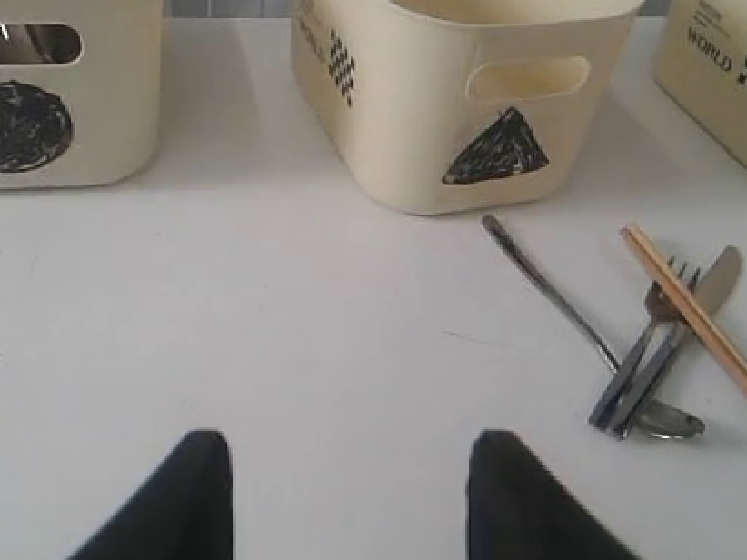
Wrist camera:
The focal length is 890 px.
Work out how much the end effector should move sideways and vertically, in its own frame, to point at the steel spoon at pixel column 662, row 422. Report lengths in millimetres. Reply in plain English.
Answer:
The alignment correction needed for the steel spoon at pixel column 662, row 422 in the tool frame is 158 mm right and 162 mm down.
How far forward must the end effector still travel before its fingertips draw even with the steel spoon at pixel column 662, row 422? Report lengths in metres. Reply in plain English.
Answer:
The forward distance from the fingertips along the gripper's pointing direction to the steel spoon at pixel column 662, row 422 is 0.29 m.
